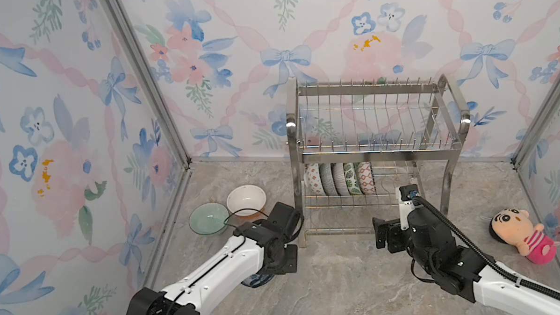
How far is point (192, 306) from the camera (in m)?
0.457
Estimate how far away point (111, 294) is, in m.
0.860
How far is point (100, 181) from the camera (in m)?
0.821
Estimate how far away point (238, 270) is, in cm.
55.1
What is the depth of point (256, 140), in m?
1.213
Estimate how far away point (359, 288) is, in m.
0.932
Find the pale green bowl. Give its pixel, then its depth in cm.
(207, 217), 102.8 cm
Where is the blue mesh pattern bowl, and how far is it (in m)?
(366, 178), 1.024 m
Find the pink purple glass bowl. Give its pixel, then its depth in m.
(341, 183), 1.023 m
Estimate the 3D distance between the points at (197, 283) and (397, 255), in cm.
62.7
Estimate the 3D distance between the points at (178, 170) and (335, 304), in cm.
75.8
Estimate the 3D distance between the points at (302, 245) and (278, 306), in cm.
18.4
